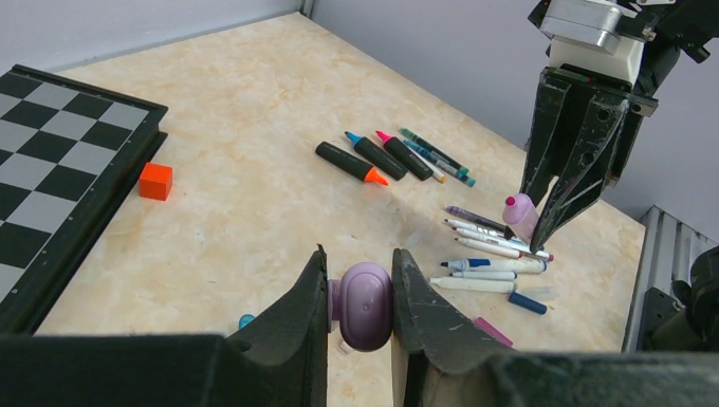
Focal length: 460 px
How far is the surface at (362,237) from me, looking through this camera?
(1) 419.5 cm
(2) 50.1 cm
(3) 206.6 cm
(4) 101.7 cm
(2)
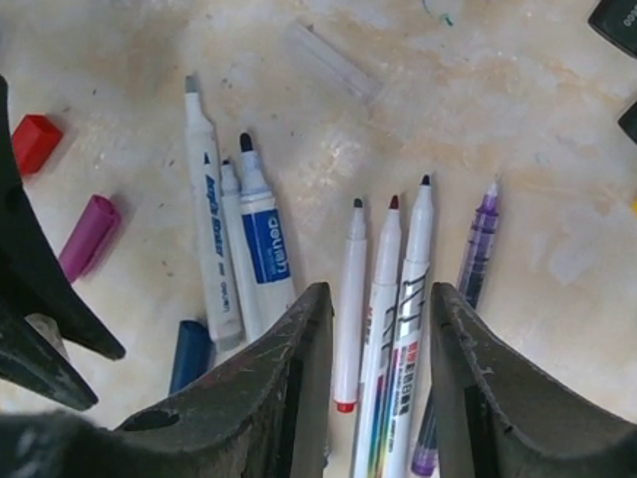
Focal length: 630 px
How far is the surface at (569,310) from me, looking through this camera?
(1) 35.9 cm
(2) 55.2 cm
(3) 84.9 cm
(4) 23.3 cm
(4)
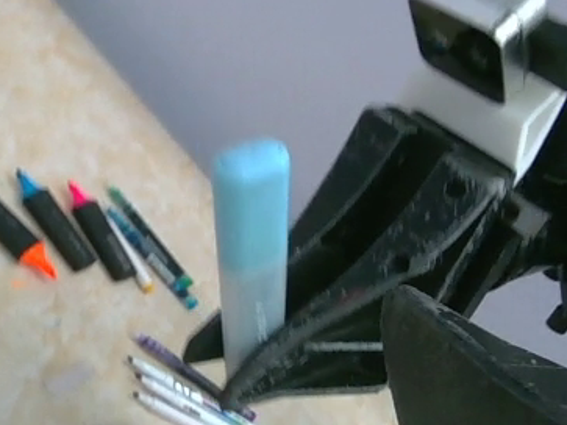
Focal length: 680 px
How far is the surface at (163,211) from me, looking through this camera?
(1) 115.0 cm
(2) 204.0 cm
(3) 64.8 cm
(3)
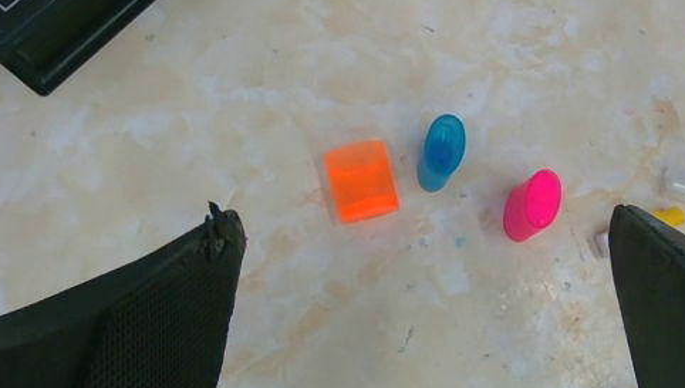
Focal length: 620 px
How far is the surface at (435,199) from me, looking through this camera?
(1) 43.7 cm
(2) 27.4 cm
(2)
